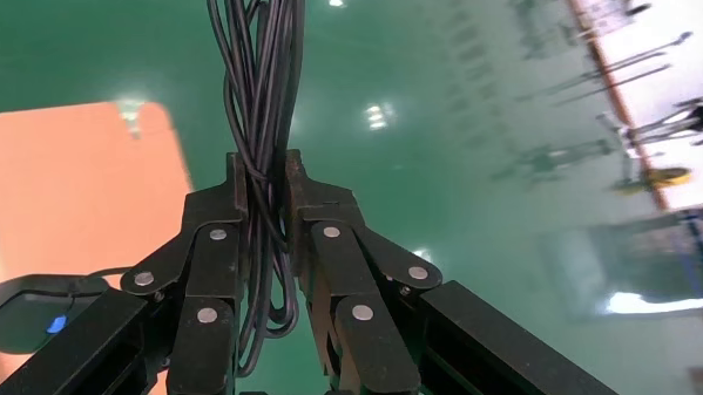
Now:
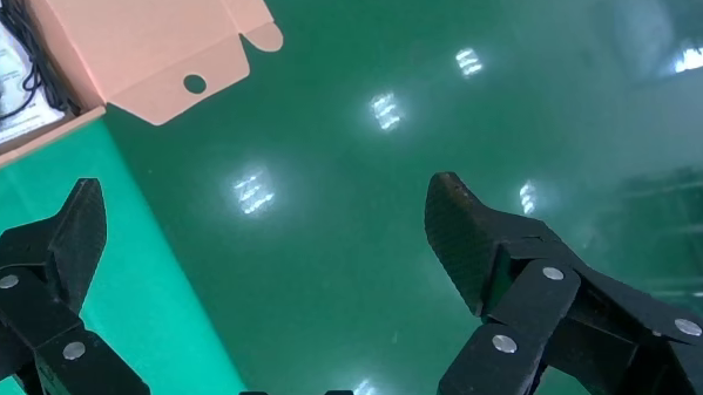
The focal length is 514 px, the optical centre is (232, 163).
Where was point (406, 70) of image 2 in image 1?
hidden
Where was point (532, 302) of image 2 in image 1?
on the gripper
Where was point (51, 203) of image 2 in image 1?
out of view
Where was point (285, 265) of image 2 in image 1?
out of view
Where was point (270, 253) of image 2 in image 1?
out of view
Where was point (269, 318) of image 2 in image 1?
out of view
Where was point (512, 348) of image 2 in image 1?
on the gripper
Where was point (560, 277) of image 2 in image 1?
on the gripper
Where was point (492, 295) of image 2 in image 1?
on the gripper
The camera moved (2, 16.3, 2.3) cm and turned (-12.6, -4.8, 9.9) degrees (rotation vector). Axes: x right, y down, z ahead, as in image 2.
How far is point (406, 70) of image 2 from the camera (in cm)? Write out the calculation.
In image 1: hidden, so can't triangulate
Depth by eye ≈ 84.7 cm
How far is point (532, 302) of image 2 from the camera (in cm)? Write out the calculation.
In image 1: it moves with the camera, so can't triangulate
Depth by eye ≈ 9.1 cm
